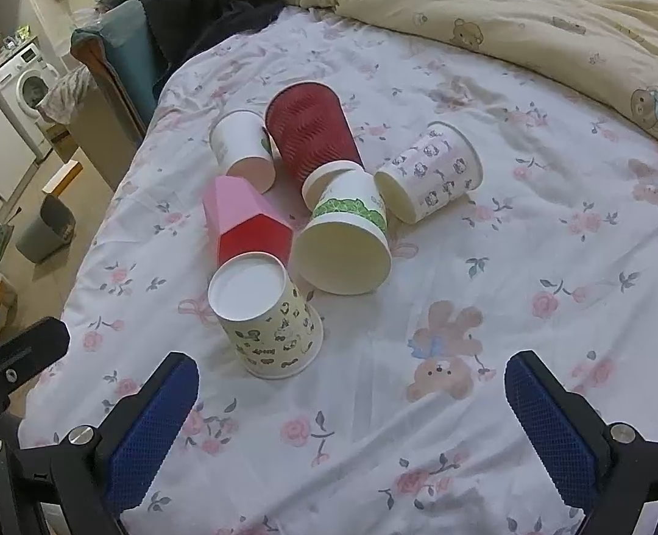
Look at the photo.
Question: Tell me the distance between the camera and the surface at [228, 453].
Answer: Estimated at 0.228m.

Question: Does the surface at [508, 513] lie beyond 0.09m of the camera? Return a boolean.
Answer: True

Question: how far away is the surface at [304, 194] from the camera in this shot
Answer: It's 0.317m away.

Question: Is it the surface at [321, 421] or the surface at [535, 398] that's closer to the camera?
Answer: The surface at [535, 398] is closer to the camera.

Question: Give me the range from the camera to the surface at [357, 477].
Answer: About 0.196m from the camera.

Question: How far is the surface at [607, 322] from me, looking through this camera?
Answer: About 0.209m.

Question: How far is the surface at [607, 322] located from the surface at [508, 513]?
Answer: Estimated: 0.148m.

